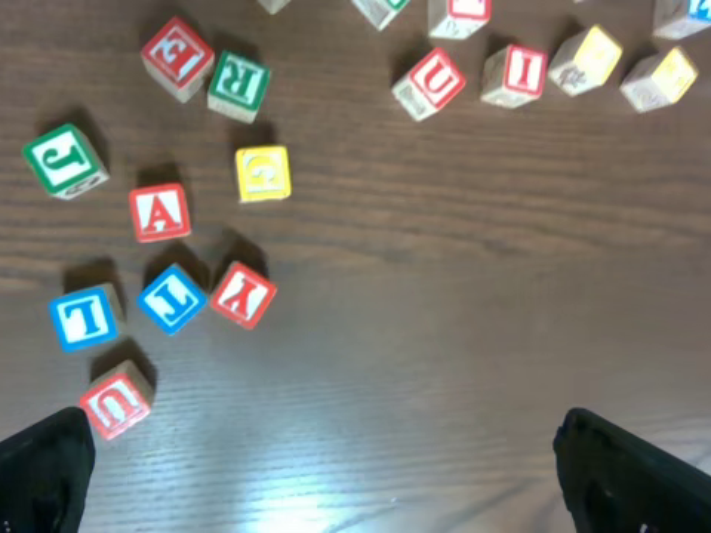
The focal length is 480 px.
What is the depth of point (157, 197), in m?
0.274
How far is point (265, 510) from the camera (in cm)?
33.1
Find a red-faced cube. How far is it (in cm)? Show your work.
Position in the image: (430, 86)
Endpoints: (414, 68), (446, 104)
Apparent span = √((446 - 414)² + (104 - 68)²) = 48 px
Actual span ≈ 3.0 cm
Distance = focal length · actual span / apparent span = 480 · 3.0 / 48 = 30.0 cm
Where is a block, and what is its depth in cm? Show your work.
Position in the image: (61, 157)
Endpoints: (38, 180), (90, 148)
Apparent span = √((90 - 38)² + (180 - 148)²) = 61 px
Actual span ≈ 3.2 cm
Distance = focal length · actual span / apparent span = 480 · 3.2 / 61 = 25.2 cm
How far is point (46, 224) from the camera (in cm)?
28.9
